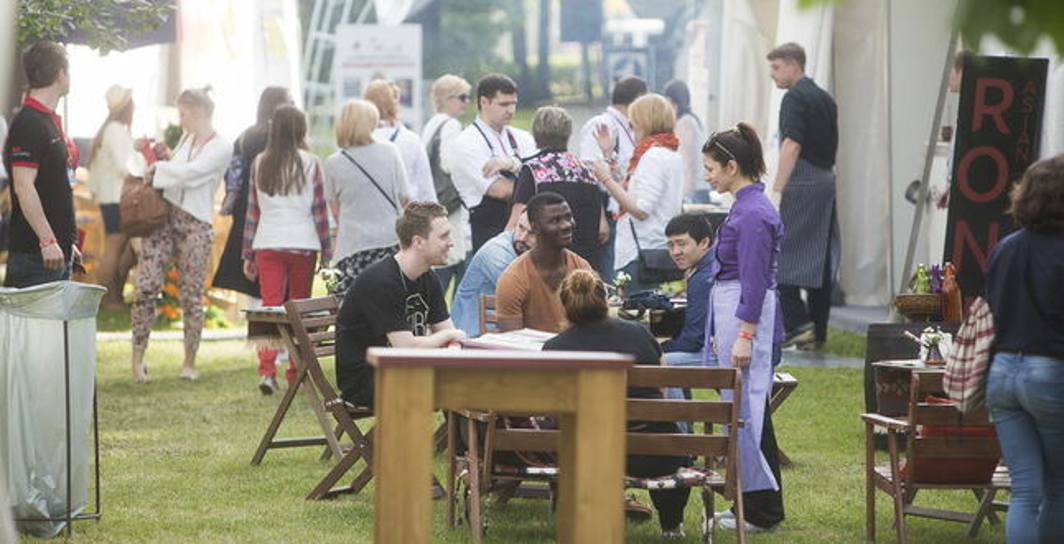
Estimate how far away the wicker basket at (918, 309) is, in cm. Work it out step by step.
Edge pixels: (894, 306), (942, 306)
True size ≈ 23.1 cm
Size in pixels = 942 - 894 = 48 px
Focal length ≈ 3980 px
Depth = focal length × true size / size in pixels = 3980 × 23.1 / 48 = 1915.4 cm
